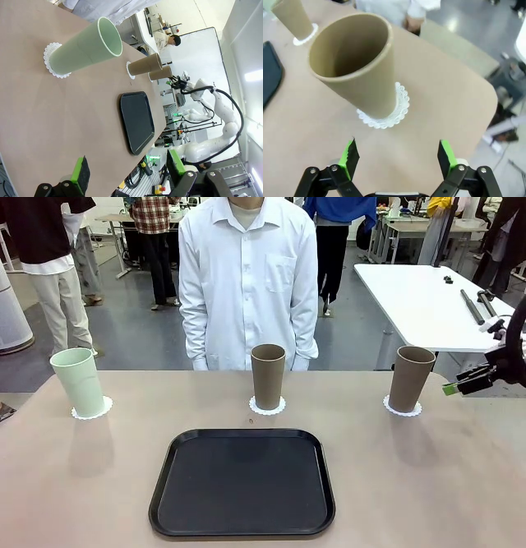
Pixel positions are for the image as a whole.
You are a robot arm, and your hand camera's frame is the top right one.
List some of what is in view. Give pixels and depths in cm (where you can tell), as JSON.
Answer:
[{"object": "tall tan-brown tapered cup", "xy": [359, 66]}, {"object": "lacy white paper coaster", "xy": [400, 111], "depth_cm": 25.6}]

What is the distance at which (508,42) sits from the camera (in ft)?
4.55

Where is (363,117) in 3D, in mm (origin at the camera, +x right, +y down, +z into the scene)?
(-59, 27, 259)

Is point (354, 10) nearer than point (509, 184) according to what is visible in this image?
Yes

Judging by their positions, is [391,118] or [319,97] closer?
[391,118]

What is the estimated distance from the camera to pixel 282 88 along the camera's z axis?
1.016ft

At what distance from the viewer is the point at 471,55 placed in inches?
52.83

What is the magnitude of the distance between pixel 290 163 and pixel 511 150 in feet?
4.35

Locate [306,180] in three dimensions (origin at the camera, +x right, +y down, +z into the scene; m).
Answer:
(-0.057, 0.050, 0.073)

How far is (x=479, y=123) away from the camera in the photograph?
232mm

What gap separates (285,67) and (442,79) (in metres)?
0.42

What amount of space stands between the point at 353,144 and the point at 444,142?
81 millimetres

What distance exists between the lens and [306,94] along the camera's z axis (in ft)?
0.96

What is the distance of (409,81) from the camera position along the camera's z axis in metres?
0.27

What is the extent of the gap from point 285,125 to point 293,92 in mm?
81

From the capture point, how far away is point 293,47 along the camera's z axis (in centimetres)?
36.7

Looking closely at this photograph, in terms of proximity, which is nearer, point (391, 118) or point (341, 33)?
point (341, 33)

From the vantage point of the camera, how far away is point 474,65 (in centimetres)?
129.3
